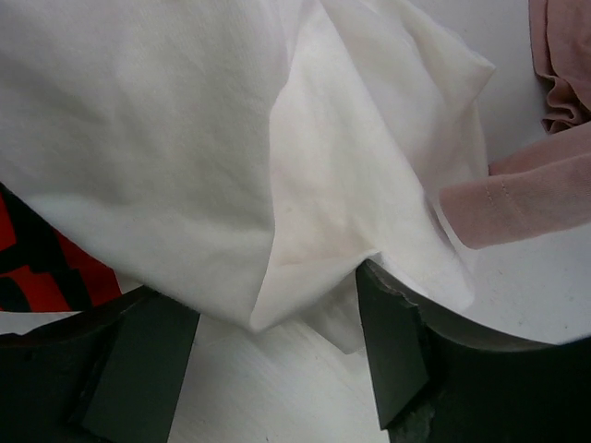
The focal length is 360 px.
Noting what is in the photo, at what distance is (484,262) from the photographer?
0.253 m

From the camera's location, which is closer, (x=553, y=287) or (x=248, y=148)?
(x=248, y=148)

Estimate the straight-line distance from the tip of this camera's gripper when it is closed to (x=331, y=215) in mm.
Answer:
32

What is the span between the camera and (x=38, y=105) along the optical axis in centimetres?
7.3

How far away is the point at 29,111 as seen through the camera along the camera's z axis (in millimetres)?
73

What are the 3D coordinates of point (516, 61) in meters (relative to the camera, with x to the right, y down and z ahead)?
(0.173, -0.130, 0.279)

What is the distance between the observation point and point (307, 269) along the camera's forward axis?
143 millimetres

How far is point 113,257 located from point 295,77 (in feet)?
0.320

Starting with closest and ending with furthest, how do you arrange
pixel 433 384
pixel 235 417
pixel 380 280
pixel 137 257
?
pixel 433 384 < pixel 137 257 < pixel 380 280 < pixel 235 417

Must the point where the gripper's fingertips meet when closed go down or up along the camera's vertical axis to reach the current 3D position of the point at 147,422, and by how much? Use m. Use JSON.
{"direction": "down", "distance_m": 0.035}

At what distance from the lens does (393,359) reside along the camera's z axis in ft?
0.325

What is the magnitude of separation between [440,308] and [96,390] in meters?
0.082

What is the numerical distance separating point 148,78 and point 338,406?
0.196m

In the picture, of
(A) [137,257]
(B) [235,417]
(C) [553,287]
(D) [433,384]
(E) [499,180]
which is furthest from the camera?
(C) [553,287]

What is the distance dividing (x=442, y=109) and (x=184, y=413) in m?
0.213

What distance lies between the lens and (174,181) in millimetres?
91

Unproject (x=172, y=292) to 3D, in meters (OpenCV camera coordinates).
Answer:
(-0.034, 0.018, 0.098)

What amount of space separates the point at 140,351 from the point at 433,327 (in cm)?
7.1

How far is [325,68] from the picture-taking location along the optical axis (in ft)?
0.476

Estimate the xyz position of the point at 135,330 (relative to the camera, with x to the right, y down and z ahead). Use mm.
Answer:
(-39, 25, 87)

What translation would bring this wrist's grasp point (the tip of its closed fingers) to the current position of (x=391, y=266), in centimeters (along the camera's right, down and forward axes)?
(4.8, 0.0, 0.7)

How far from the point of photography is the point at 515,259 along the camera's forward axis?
26.3cm

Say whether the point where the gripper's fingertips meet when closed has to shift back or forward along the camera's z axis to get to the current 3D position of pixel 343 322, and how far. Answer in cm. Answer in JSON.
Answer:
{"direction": "forward", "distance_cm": 1.9}

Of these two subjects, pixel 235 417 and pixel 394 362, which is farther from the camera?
pixel 235 417

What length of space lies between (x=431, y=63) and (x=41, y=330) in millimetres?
213

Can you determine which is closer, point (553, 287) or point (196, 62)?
point (196, 62)

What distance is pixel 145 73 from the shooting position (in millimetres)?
79
